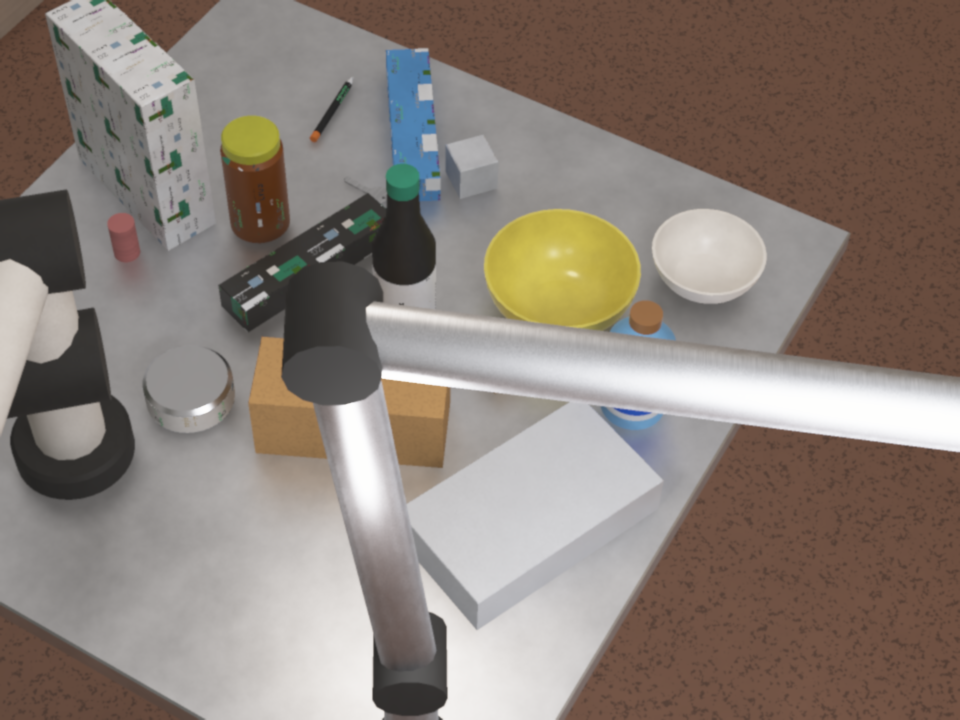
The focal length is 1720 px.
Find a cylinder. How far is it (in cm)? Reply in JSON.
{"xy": [123, 237], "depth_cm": 173.0}
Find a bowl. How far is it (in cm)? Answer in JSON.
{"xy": [708, 255], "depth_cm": 177.6}
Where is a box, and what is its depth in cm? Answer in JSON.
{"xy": [316, 244], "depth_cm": 173.4}
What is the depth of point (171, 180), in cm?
170.3
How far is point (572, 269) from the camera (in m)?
1.756
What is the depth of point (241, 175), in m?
1.693
